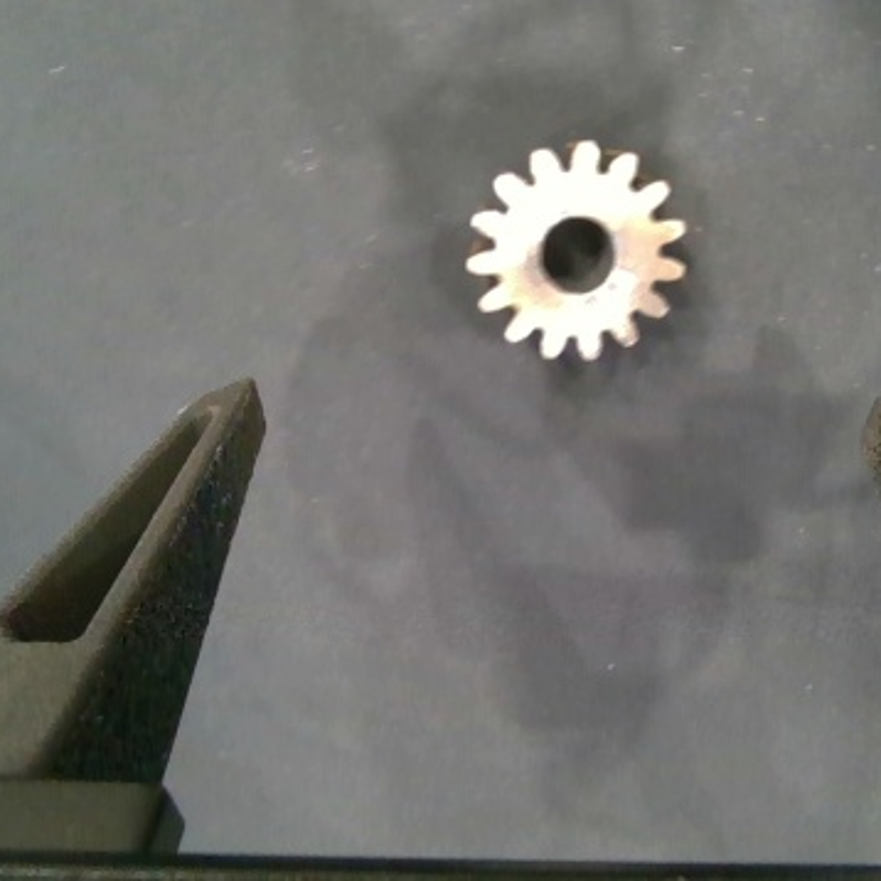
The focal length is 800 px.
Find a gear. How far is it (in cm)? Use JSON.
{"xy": [577, 264], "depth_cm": 16.5}
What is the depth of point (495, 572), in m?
0.214
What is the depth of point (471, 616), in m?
0.220
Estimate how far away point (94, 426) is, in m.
0.197
